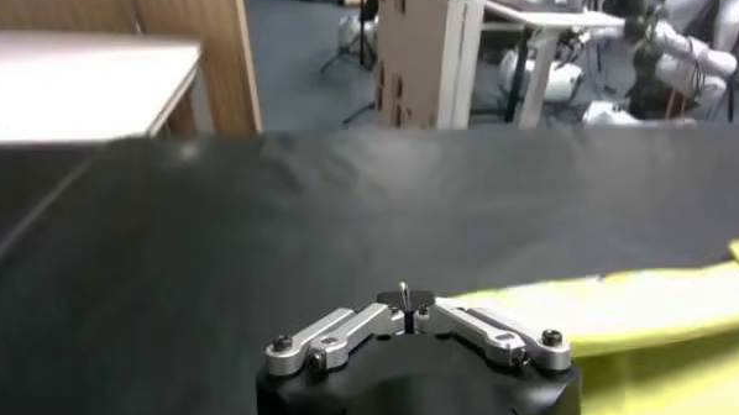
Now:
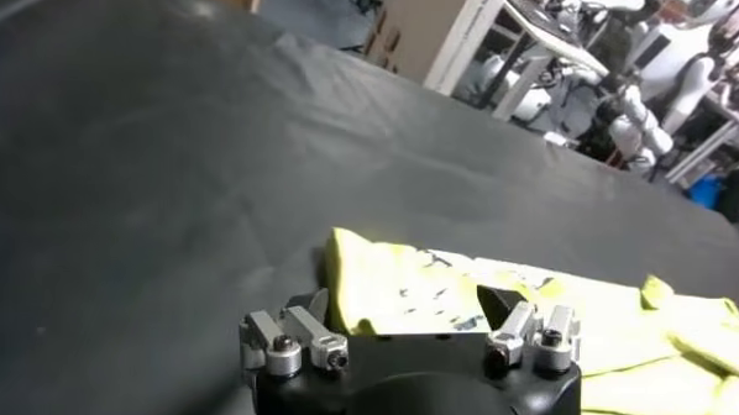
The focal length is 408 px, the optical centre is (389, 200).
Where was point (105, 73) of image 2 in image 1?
[104, 255]
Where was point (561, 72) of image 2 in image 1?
[579, 41]
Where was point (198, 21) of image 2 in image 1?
[184, 165]
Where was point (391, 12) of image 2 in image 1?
[386, 63]
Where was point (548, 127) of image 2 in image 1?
[591, 97]
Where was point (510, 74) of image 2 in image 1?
[529, 64]
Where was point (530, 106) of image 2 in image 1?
[563, 86]
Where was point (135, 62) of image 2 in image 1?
[130, 232]
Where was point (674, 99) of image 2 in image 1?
[717, 13]
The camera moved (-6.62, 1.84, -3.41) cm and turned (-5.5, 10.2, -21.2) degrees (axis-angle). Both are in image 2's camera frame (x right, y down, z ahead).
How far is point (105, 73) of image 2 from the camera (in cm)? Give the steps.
Same point in image 1: (104, 255)
Lens distortion: small
Without the rotation = (104, 255) rotated by (5.5, -10.2, 21.2) degrees = (-14, 83)
Shift in x = -14 - 105 = -119 px
Pixels from centre = -14 - 389 = -403 px
Depth = (focal length · move right - pixels from centre · move ahead) / shift = (408 · (-6.62) - (-403) · (-3.41)) / (-119) = (-2700.96 - 1374.23) / (-119) = -4075.19 / (-119) = 34.2 cm
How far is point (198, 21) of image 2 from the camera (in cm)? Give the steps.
Same point in image 1: (184, 165)
Lens distortion: small
Without the rotation = (184, 165) rotated by (5.5, -10.2, 21.2) degrees = (118, 23)
Shift in x = 118 - 198 = -80 px
Pixels from centre = 118 - 389 = -271 px
Depth = (focal length · move right - pixels from centre · move ahead) / shift = (408 · (-6.62) - (-271) · (-3.41)) / (-80) = (-2700.96 - 924.11) / (-80) = -3625.07 / (-80) = 45.3 cm
